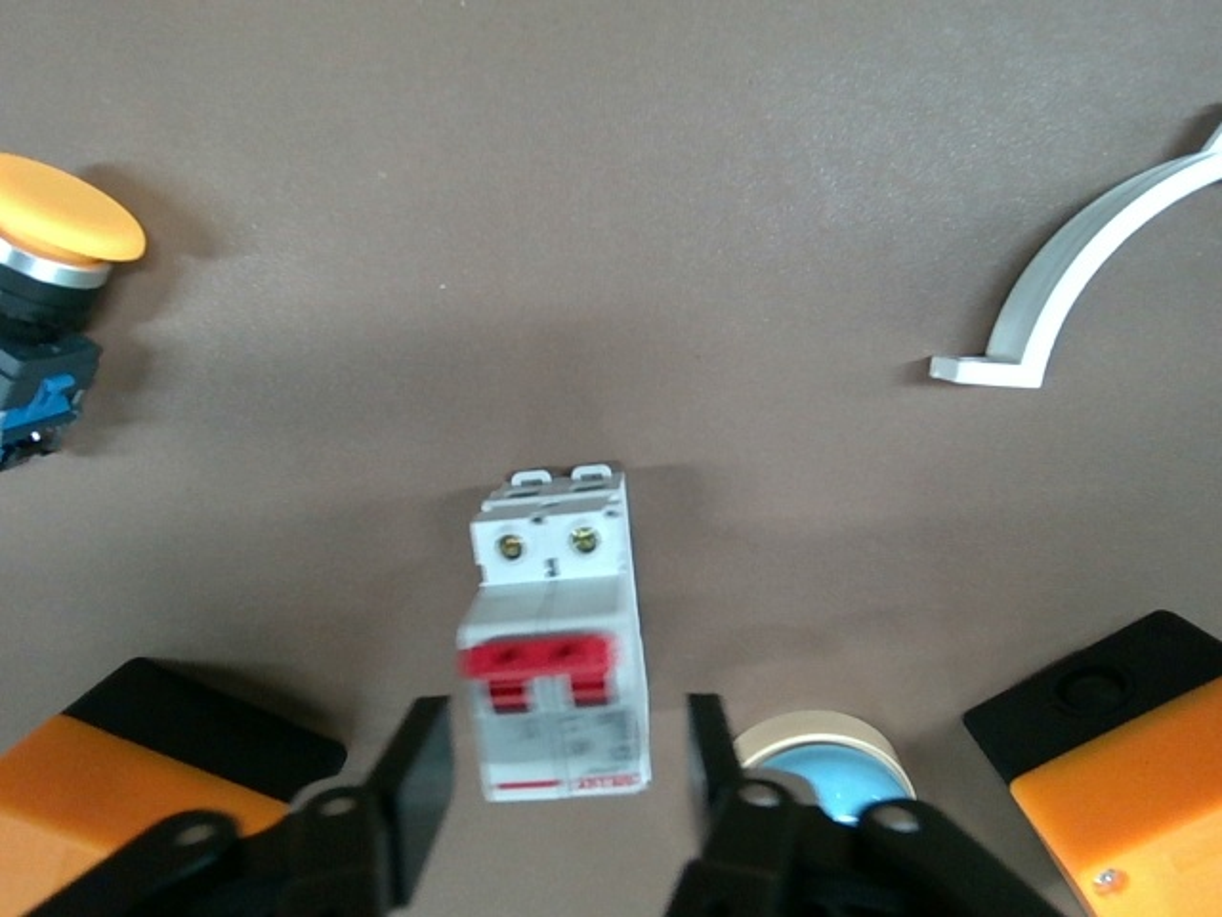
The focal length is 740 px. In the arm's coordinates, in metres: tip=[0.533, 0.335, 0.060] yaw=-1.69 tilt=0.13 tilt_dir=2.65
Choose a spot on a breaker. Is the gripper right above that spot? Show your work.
Breaker: pixel (554, 640)
Going straight down, the gripper lands at: (566, 730)
Offset right in the picture ~ -0.002 m
Offset up in the picture ~ 0.022 m
Picture right, in the arm's axes = (cos(yaw), sin(yaw)) = (cos(-1.69), sin(-1.69)) = (-0.119, -0.993)
Picture up, in the arm's axes = (-sin(yaw), cos(yaw)) = (0.993, -0.119)
Move = offset right * picture right + offset up * picture up = -0.002 * (-0.119, -0.993) + 0.022 * (0.993, -0.119) = (0.022, -0.001) m
Goal = tip + move = (0.533, 0.335) + (0.022, -0.001) = (0.555, 0.334) m
Length of the move = sqrt(0.022**2 + (-0.001)**2) = 0.022 m
Lined up (within 0.02 m)? 0.022 >= 0.02, so no
